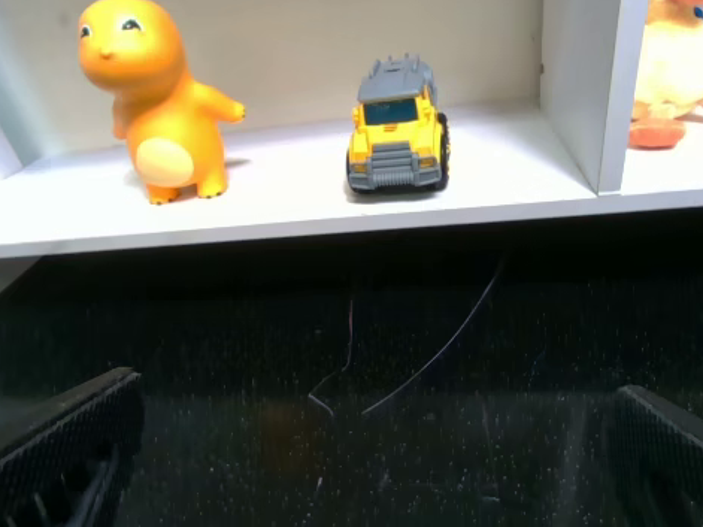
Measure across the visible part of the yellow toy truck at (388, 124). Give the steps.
Real span ≈ 5.8 cm
Endpoints: (354, 124), (447, 124)
Span in the image = 447 − 354 = 93 px
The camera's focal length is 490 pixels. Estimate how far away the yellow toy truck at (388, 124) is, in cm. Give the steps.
Distance = focal length × real span / span in the image = 490 × 5.8 / 93 = 30.6 cm
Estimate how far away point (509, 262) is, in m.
0.389
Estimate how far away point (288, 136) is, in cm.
45.3
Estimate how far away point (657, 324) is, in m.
0.308
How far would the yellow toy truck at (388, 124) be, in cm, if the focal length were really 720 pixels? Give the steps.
Distance = focal length × real span / span in the image = 720 × 5.8 / 93 = 44.9 cm
